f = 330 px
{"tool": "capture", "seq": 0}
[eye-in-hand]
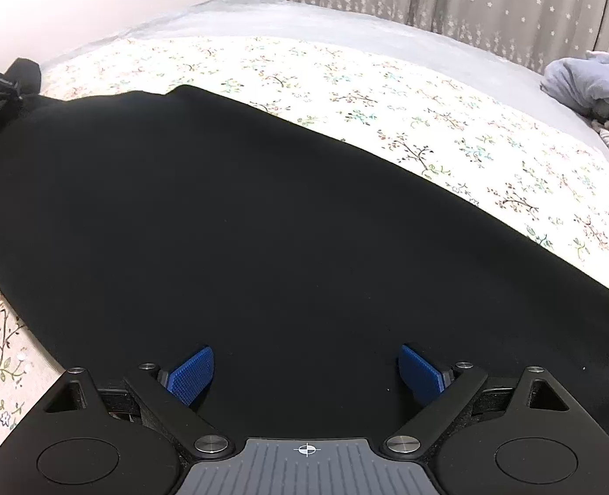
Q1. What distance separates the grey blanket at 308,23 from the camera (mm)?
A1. 776mm

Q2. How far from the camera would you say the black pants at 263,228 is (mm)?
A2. 192mm

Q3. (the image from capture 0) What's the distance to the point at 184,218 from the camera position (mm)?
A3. 190mm

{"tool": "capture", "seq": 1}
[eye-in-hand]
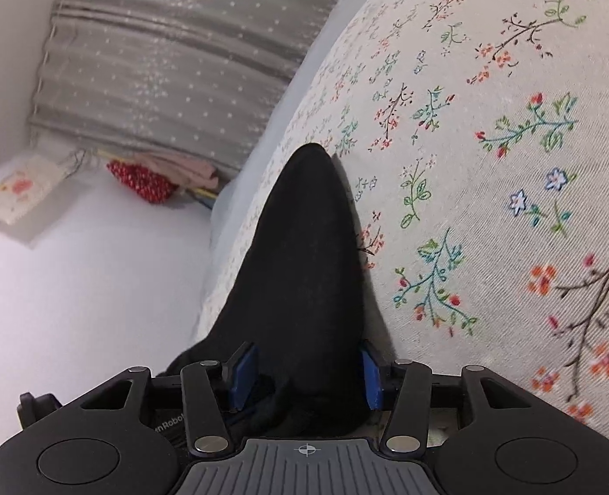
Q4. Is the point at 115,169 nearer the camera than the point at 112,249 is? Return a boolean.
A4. False

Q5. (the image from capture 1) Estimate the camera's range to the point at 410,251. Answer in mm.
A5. 173mm

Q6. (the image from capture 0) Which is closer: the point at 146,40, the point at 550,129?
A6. The point at 550,129

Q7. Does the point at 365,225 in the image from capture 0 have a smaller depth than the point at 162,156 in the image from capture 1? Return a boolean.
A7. True

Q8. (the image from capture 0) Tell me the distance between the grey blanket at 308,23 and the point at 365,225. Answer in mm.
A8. 848mm

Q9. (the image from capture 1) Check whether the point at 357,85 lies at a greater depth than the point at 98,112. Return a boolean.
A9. False

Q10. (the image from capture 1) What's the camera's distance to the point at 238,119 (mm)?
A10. 2197mm

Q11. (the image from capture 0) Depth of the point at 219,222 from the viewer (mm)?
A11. 193mm

